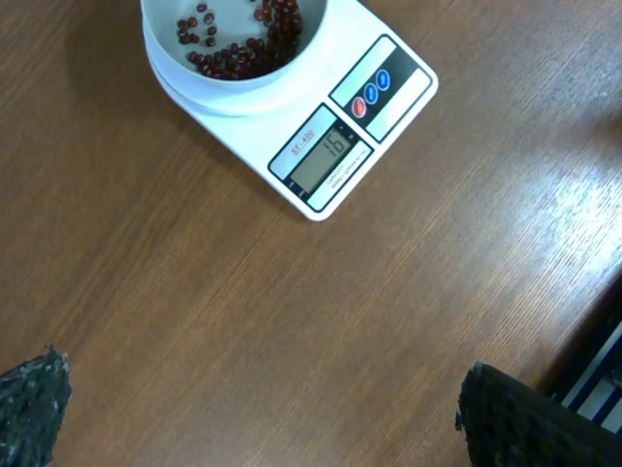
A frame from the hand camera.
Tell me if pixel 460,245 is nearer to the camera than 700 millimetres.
yes
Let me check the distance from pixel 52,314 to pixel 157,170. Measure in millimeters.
147 millimetres
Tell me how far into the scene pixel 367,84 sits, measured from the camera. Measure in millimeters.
334 millimetres
